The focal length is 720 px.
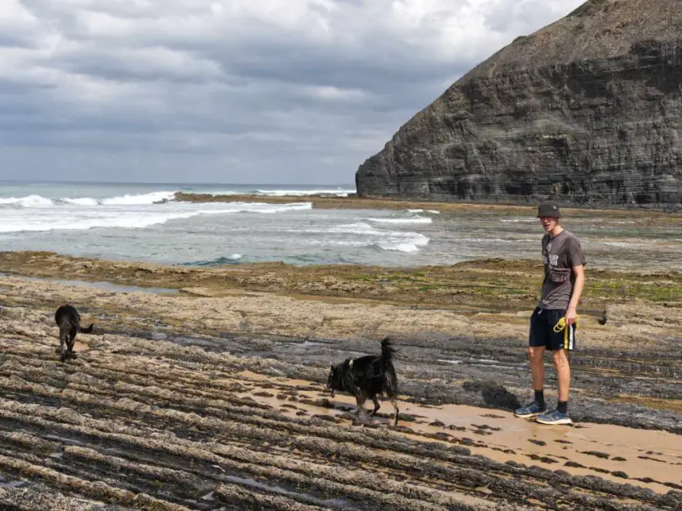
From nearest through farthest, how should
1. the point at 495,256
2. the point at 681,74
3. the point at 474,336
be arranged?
the point at 474,336 < the point at 495,256 < the point at 681,74

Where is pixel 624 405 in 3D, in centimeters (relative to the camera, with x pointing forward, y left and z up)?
(774, -300, -159)

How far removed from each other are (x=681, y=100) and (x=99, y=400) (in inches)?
3173

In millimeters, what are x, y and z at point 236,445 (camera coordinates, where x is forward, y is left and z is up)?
(6085, 885, -1603)

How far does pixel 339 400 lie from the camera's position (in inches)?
308

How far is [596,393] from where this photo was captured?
331 inches

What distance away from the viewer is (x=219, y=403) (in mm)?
7259

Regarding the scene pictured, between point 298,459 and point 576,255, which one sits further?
point 576,255

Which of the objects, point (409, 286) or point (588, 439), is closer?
point (588, 439)

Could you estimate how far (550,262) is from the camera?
730cm

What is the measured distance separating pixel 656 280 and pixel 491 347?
1062 centimetres

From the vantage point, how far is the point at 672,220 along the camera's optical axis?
53.3 m

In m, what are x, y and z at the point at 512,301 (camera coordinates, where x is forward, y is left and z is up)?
(15.68, -3.69, -1.00)

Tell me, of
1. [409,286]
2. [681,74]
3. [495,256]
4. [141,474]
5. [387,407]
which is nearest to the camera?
[141,474]

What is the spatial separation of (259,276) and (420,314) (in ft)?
22.9

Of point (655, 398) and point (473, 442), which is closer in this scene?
point (473, 442)

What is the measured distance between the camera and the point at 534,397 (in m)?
7.66

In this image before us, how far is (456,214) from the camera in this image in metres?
62.2

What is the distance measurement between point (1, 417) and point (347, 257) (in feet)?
67.9

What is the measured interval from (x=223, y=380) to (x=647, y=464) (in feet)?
14.9

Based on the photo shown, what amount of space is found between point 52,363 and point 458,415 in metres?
4.86

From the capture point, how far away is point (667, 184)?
2932 inches

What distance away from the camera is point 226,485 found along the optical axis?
5.13m
